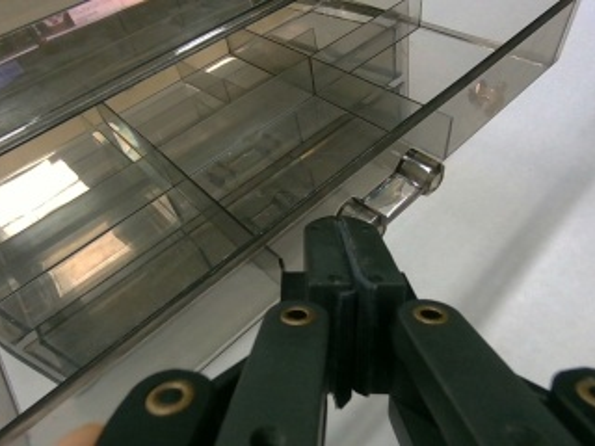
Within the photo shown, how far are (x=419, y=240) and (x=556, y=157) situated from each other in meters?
0.099

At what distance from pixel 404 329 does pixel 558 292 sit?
0.152 meters

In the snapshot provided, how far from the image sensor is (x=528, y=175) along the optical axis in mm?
228

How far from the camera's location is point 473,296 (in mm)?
188

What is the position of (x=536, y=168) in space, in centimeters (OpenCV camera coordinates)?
(13.8, -3.2, 23.0)

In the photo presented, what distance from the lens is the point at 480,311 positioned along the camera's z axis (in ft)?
0.597

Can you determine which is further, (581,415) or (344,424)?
(344,424)

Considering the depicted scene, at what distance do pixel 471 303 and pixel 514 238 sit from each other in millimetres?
47

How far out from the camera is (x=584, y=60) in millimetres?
276

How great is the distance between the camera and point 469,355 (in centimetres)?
6.0

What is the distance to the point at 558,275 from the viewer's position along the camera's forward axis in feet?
0.611

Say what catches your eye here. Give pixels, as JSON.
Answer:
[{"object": "clear handle", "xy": [404, 183]}]

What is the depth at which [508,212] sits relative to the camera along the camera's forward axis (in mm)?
216

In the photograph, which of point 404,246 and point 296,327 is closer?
point 296,327

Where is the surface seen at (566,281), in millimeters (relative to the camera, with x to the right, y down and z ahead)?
(124, 27, 183)

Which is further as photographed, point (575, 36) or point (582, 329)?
point (575, 36)

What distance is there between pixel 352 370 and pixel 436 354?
0.024m

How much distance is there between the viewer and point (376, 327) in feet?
0.249
